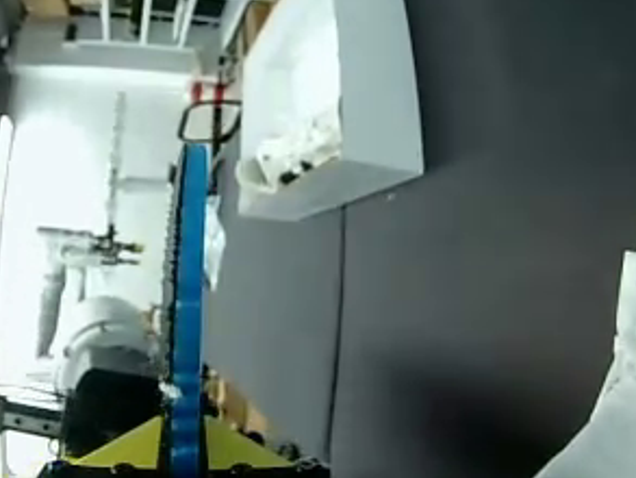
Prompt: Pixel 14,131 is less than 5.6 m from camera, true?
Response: yes

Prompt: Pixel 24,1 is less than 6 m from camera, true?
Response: yes

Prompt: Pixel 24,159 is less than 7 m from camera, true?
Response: yes

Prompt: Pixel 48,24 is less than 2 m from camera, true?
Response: no

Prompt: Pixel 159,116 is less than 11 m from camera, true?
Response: yes

